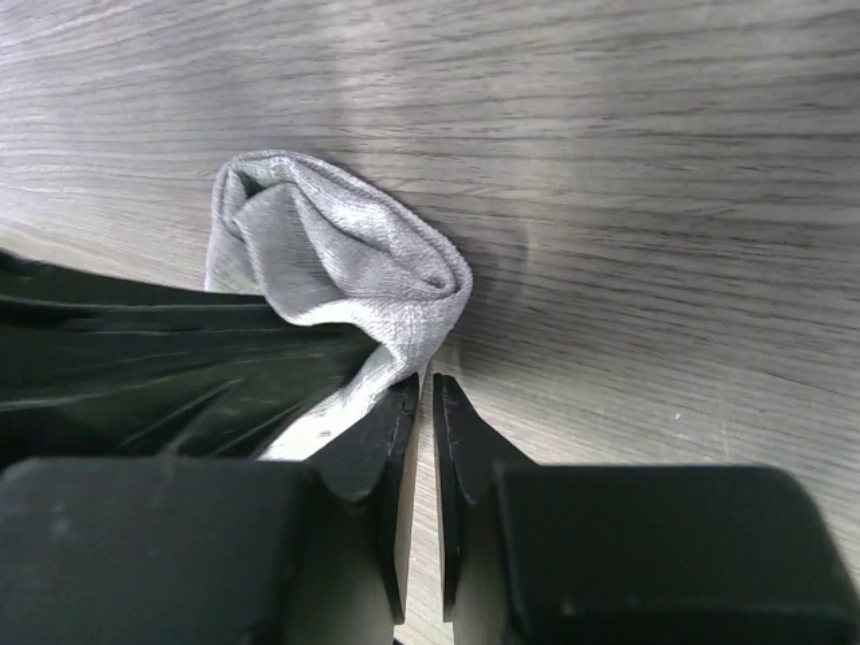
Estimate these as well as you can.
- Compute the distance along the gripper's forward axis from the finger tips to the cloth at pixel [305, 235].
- 2.8 centimetres.
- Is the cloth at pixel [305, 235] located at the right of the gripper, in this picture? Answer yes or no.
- No.
